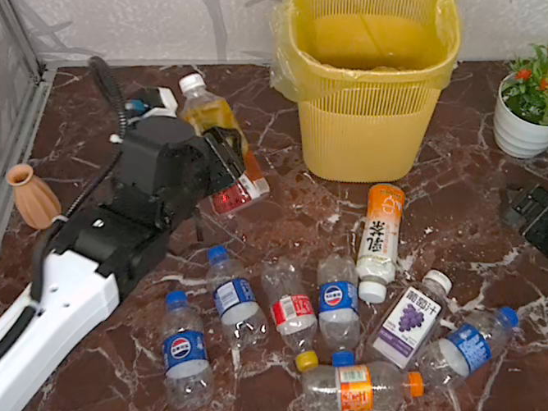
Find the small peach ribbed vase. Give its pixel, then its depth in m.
(38, 205), 0.943 m
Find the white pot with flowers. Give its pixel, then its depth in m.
(536, 106), 1.052 m
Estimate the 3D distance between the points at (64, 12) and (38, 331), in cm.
82.7
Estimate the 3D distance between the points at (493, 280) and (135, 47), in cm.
80.8
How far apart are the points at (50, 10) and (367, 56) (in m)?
0.616
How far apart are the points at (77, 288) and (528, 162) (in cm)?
83.3
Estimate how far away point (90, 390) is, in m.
0.838
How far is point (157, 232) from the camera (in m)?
0.578
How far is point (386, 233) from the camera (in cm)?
93.6
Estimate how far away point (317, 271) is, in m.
0.900
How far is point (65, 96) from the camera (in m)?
1.188
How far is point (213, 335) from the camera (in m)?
0.882
